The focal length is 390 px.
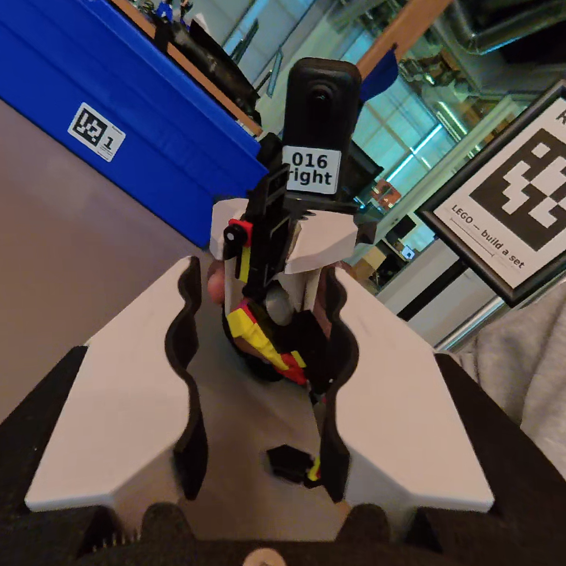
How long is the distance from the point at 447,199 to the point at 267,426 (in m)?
0.642

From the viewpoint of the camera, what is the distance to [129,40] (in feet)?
1.578

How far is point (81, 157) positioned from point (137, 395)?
33.8 cm

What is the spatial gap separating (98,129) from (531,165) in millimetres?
684

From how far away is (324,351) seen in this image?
0.166 metres

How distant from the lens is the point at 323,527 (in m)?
0.215

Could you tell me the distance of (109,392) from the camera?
79 mm

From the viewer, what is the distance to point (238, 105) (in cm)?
159.5

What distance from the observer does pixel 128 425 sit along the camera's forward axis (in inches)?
2.83

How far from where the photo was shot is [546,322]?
1.124 ft

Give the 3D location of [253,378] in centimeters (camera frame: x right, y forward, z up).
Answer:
(-2.2, 28.4, -7.1)

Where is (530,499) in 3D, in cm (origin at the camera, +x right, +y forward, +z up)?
(3.9, 6.2, -3.5)

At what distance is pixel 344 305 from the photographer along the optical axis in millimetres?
110

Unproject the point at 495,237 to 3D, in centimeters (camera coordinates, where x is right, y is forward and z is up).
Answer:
(37.2, 70.9, 7.5)

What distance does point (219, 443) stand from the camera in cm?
20.6
